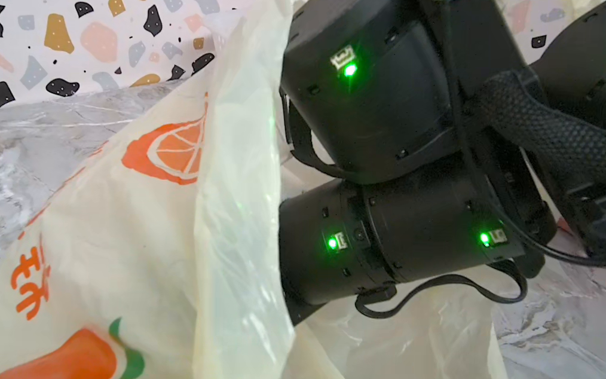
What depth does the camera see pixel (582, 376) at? 0.380 m
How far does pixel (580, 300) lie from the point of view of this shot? 0.452 m
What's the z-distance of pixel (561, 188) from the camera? 0.142 m
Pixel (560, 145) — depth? 0.134 m
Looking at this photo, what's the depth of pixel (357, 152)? 0.155 m
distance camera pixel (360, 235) 0.180 m
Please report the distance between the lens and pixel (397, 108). 0.145 m
